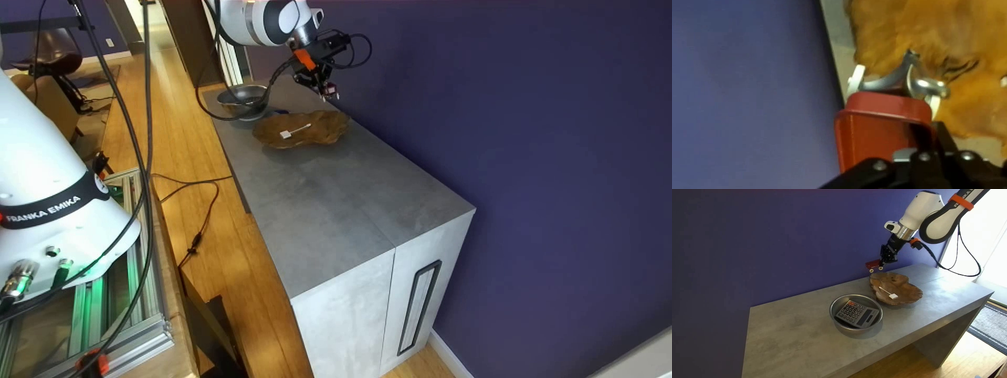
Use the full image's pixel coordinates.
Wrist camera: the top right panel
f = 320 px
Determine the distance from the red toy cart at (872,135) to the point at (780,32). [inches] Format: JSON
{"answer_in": 6.8}
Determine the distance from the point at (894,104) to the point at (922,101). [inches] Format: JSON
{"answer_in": 0.6}
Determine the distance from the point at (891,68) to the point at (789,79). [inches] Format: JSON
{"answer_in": 4.5}
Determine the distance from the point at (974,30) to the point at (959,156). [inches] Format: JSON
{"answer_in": 5.4}
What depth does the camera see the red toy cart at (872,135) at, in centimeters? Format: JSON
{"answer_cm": 16.7}
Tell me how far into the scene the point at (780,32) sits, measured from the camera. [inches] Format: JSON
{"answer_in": 11.9}
